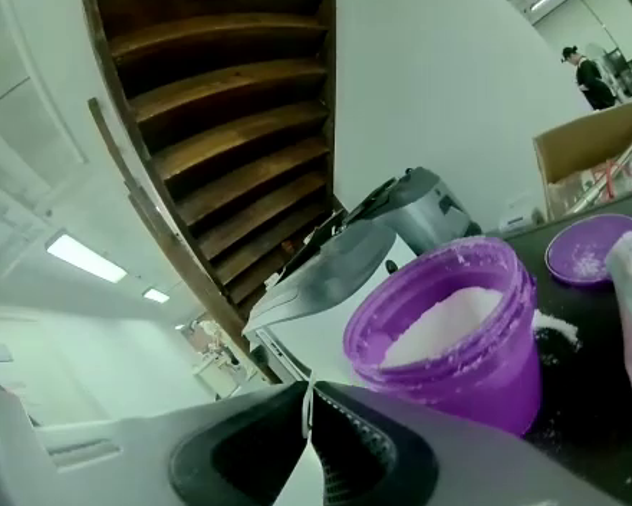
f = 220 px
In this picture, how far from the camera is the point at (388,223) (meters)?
About 1.008 m.
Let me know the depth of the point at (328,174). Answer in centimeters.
Estimated at 174.6 cm.
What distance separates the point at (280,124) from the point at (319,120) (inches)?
Straight line: 12.8 in.
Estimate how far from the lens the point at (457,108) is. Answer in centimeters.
Looks like 98.2 cm.
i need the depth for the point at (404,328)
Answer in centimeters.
Roughly 21.6 cm from the viewpoint.
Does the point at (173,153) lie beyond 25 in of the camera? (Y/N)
Y
